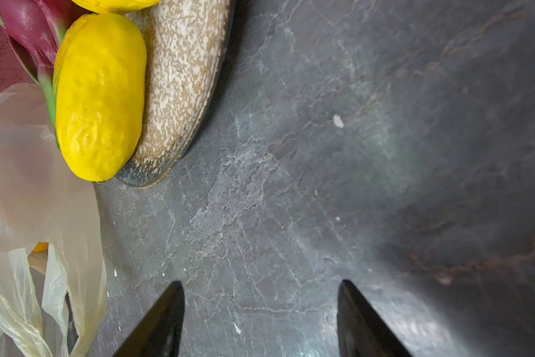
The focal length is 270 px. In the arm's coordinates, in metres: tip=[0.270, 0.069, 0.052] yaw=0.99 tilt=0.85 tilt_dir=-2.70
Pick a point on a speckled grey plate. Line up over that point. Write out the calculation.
Speckled grey plate: pixel (185, 38)
Spot straight below the gripper: (320, 261)
Error right in the image ≈ -0.093 m
Error up in the image ≈ 0.111 m
Image right, in the arm's axes = (cos(yaw), sin(yaw)) = (cos(0.99), sin(0.99)) = (0.549, 0.836)
Image up, in the arm's axes = (-sin(yaw), cos(yaw)) = (-0.836, 0.549)
Move = error right * image right + error up * image up = -0.093 * (0.549, 0.836) + 0.111 * (-0.836, 0.549) = (-0.144, -0.017) m
Target = tip + move = (0.270, 0.069) + (-0.144, -0.017) = (0.126, 0.052) m
Length of the move = sqrt((-0.144)^2 + (-0.017)^2) = 0.145 m
Already lined up (within 0.02 m)? 0.145 >= 0.02, so no
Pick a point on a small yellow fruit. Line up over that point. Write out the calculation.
Small yellow fruit: pixel (40, 246)
Spot straight below the gripper: (320, 261)
Error right in the image ≈ -0.296 m
Error up in the image ≈ -0.061 m, after correcting for the viewing angle (in raw pixels, the point is above the landing spot)
Image right, in the arm's axes = (cos(yaw), sin(yaw)) = (cos(0.99), sin(0.99)) = (0.549, 0.836)
Image up, in the arm's axes = (-sin(yaw), cos(yaw)) = (-0.836, 0.549)
Move = error right * image right + error up * image up = -0.296 * (0.549, 0.836) + (-0.061) * (-0.836, 0.549) = (-0.112, -0.281) m
Target = tip + move = (0.270, 0.069) + (-0.112, -0.281) = (0.158, -0.212) m
Length of the move = sqrt((-0.112)^2 + (-0.281)^2) = 0.302 m
Already lined up (within 0.02 m)? 0.302 >= 0.02, so no
